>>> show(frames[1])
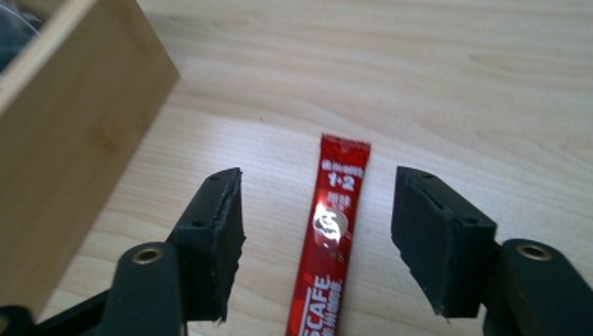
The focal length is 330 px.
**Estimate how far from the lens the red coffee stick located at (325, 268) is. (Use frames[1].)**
0.144 m.

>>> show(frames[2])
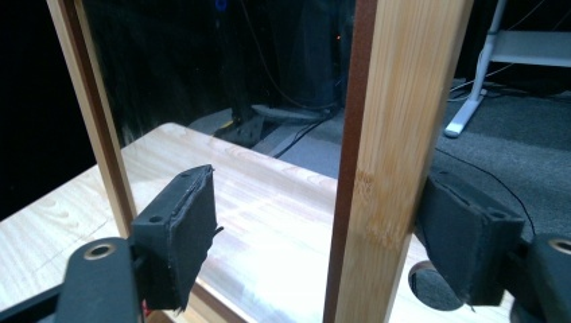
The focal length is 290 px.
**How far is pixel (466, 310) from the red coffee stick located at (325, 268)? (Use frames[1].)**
0.074 m.

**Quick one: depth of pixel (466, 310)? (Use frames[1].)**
0.075 m.

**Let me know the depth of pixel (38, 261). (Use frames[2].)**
0.364 m.

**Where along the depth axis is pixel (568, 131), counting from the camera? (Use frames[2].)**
1.361 m.

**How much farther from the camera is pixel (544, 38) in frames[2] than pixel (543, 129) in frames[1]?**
1.195 m.

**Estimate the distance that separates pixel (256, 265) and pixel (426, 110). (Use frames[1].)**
0.128 m.

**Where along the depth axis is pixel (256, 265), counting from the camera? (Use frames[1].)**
0.161 m.

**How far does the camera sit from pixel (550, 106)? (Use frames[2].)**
1.524 m.

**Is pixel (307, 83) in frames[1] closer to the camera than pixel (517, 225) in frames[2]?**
Nope.

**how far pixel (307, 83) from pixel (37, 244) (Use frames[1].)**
0.168 m.

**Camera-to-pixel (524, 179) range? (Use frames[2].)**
1.177 m.

